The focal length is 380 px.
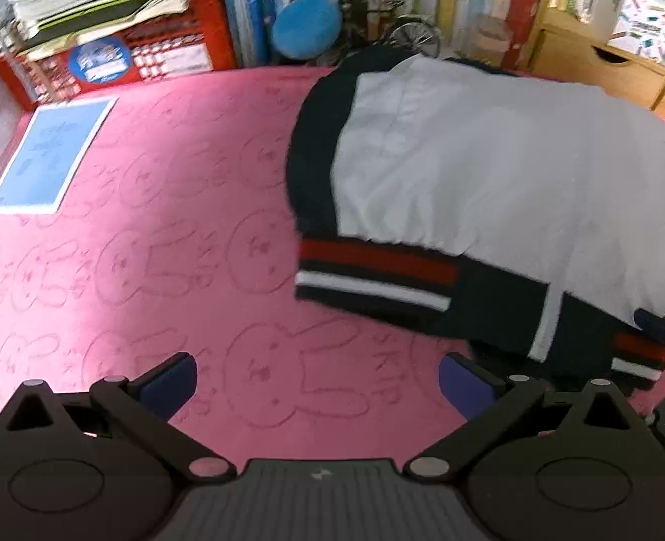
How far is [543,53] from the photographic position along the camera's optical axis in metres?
0.349

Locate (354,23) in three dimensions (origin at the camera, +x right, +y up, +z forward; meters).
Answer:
(0.028, 0.282, 0.365)

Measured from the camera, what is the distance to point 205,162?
0.335m

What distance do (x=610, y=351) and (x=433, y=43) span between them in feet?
1.207

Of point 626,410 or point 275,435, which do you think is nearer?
point 626,410

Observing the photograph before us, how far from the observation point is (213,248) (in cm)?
29.7

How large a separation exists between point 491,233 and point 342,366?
0.133 meters

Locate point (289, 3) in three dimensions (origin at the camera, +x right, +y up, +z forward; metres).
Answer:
(-0.043, 0.279, 0.320)

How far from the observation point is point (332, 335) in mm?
263

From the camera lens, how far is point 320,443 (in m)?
0.233

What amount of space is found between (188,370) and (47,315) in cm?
25.7

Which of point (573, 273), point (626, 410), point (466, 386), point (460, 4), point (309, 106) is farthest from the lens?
point (460, 4)

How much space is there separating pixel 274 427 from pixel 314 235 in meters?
0.132

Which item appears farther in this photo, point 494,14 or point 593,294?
point 494,14

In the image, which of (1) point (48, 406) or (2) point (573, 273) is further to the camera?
(2) point (573, 273)

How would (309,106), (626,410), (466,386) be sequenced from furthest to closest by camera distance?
(309,106) → (466,386) → (626,410)

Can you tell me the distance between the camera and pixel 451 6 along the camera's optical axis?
1.166 ft

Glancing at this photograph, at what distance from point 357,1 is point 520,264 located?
13.07 inches

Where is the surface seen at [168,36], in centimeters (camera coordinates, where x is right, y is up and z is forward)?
(-18.2, 26.2, 33.3)

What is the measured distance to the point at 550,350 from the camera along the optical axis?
0.218 metres

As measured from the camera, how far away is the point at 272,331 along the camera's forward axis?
0.266 meters

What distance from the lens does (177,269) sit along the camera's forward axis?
0.290 m

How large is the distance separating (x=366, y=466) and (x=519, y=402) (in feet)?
0.142
